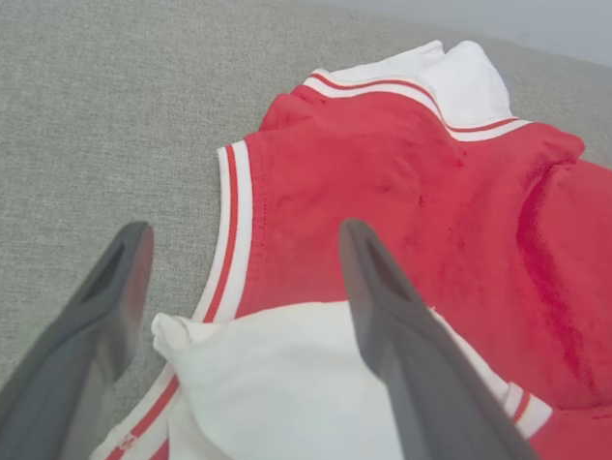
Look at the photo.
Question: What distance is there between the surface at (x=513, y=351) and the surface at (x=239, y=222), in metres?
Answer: 0.138 m

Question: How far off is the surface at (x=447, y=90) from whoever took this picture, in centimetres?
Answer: 30.1 cm

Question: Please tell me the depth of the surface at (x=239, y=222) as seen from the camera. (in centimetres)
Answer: 21.4 cm

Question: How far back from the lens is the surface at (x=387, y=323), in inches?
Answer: 3.2 in

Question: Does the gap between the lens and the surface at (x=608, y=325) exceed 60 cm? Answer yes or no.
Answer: no

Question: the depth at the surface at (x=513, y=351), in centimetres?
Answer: 22.5 cm

